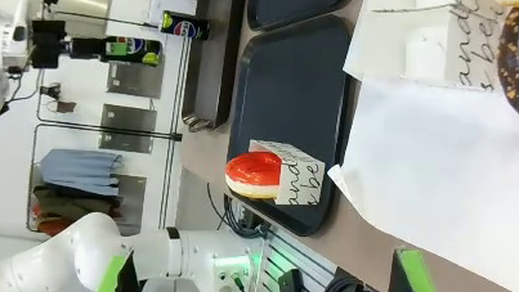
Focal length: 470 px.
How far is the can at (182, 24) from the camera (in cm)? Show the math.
Real size ≈ 11.1 cm
Edge pixels: (161, 20), (209, 30)
Size in pixels = √((209 - 161)² + (30 - 20)²) = 49 px
Depth = focal length · real size / size in pixels = 470 · 11.1 / 49 = 106.5 cm
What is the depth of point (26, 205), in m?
3.432
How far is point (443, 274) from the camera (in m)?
0.344
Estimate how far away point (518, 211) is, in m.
0.275
